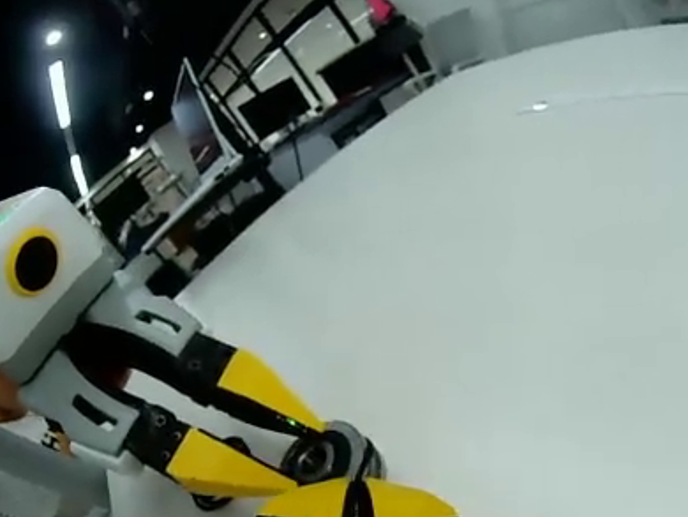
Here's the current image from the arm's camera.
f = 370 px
Along the viewing direction, how far away is the point at x=524, y=244 (centimetres)? Tell me briefly.
=> Around 20.0 centimeters.
Compute the depth of the point at x=406, y=112 in camera coordinates. Give it in centimetres. Tell me briefly.
=> Around 78.3 centimeters.
Which one's nearer, the point at x=553, y=112 or the point at x=429, y=256? Tell me briefly.
=> It looks like the point at x=429, y=256 is nearer.
Find the distance between the point at x=376, y=157 and the point at x=406, y=112. Give it in centimetres. Tell me briefly.
=> It's about 29.6 centimeters.
What depth would a depth sensor at the camera report for the point at x=210, y=419 (centimetres)? Tell me briefly.
=> I'd estimate 23.1 centimeters.
